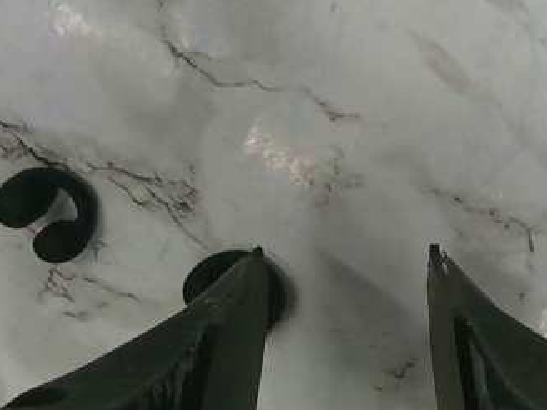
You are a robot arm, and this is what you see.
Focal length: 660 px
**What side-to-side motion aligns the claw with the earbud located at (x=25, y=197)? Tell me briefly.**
Should be 0.087 m left.

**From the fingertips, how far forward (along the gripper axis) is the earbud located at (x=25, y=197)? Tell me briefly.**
About 0.030 m.

